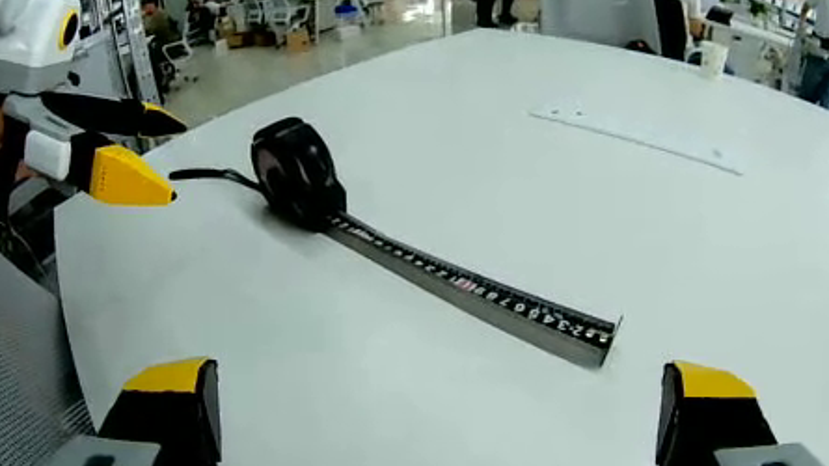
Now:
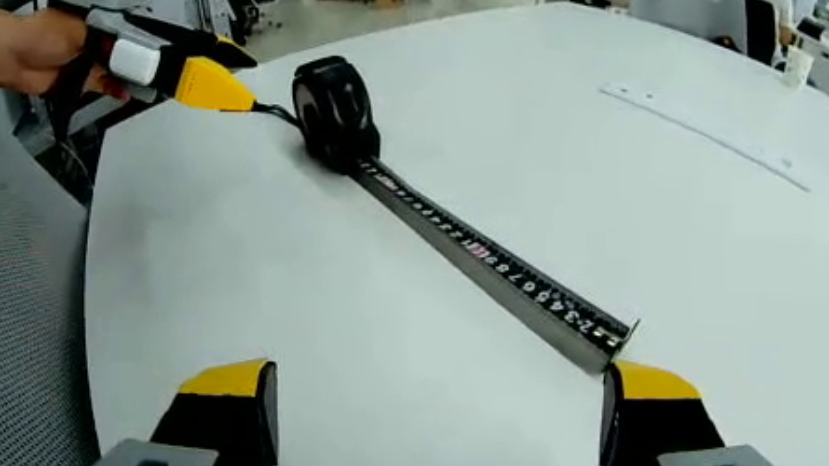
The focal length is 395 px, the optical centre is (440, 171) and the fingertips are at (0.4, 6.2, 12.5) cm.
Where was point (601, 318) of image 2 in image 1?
[588, 321]
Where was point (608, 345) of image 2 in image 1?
[600, 342]
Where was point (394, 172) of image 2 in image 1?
[365, 224]
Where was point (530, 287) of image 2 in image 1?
[520, 308]
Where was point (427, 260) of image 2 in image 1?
[416, 300]
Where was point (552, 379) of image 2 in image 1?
[553, 385]
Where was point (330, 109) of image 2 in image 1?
[297, 170]
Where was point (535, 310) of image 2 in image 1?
[531, 327]
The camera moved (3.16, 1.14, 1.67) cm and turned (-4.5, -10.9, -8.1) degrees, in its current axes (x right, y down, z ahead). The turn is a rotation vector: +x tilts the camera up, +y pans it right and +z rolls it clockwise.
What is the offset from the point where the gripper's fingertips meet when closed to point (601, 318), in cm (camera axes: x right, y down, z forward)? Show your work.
Match in image 1: (588, 321)
Lens distortion: large, but it mostly cancels out here
Without the rotation = (588, 321) rotated by (4.5, 10.9, 8.1) degrees = (652, 324)
Parallax in x = 652 - 601 = 51 px
Pixels from centre = 652 - 440 = 212 px
Depth = (focal length * move right - pixels from centre * move ahead) / parallax = (395 * 3.16 - 212 * 1.67) / 51 = (1248.2 - 354.04) / 51 = 894.16 / 51 = 17.5 cm
Right of the camera: about 8.0 cm
Down from the camera: about 7.3 cm
Offset = (right, down, depth) - fingertips = (8.0, 7.3, 17.5) - (0.4, 6.2, 12.5) = (7.6, 1.1, 5.0) cm
Between the fingers? no
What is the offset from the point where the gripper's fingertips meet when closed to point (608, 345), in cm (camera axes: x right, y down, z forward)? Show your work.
Match in image 1: (600, 342)
Lens distortion: large, but it mostly cancels out here
Without the rotation = (600, 342) rotated by (4.5, 10.9, 8.1) degrees = (662, 348)
Parallax in x = 662 - 608 = 54 px
Pixels from centre = 662 - 440 = 222 px
Depth = (focal length * move right - pixels from centre * move ahead) / parallax = (395 * 3.16 - 222 * 1.67) / 54 = (1248.2 - 370.74) / 54 = 877.46 / 54 = 16.2 cm
Right of the camera: about 8.0 cm
Down from the camera: about 8.2 cm
Offset = (right, down, depth) - fingertips = (8.0, 8.2, 16.2) - (0.4, 6.2, 12.5) = (7.6, 2.0, 3.7) cm
Between the fingers? no
